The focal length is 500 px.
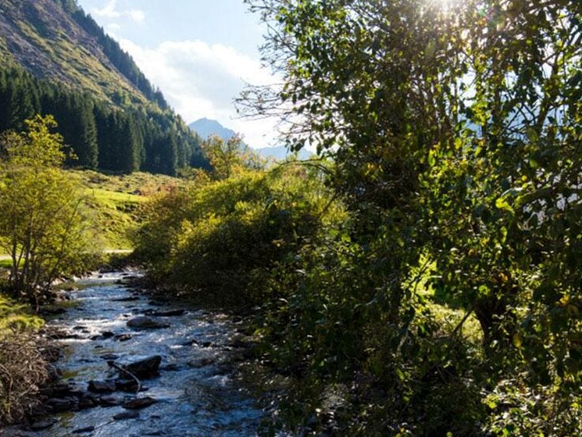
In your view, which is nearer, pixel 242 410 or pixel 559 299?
pixel 559 299

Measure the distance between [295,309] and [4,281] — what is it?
22741mm

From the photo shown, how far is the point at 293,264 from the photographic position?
16.1 ft

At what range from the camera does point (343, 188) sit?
18.7ft

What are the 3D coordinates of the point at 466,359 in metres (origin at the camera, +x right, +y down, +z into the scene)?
(1.84, 1.47, 5.12)

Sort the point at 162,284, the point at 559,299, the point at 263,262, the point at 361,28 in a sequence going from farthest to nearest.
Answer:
the point at 162,284 → the point at 263,262 → the point at 361,28 → the point at 559,299

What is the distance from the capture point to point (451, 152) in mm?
4105

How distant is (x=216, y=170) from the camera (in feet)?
149

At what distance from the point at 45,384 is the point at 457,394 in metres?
10.1

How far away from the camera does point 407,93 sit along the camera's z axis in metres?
4.70

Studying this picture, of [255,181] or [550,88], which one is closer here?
[550,88]

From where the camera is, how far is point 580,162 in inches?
97.3

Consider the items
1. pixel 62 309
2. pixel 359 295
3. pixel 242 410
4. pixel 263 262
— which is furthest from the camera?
pixel 62 309

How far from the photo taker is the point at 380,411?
4.28 m

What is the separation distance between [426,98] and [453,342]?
2.72 meters

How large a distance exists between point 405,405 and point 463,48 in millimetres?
3432

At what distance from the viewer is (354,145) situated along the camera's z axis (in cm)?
491

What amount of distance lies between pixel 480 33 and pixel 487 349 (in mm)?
2688

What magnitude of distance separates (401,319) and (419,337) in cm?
33

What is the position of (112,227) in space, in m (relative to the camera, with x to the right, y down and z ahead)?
(-16.34, 0.88, 48.13)

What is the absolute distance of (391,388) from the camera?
171 inches

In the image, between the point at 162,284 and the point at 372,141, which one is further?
the point at 162,284

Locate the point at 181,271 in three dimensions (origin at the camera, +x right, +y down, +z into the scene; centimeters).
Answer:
(-411, 203, 1963)
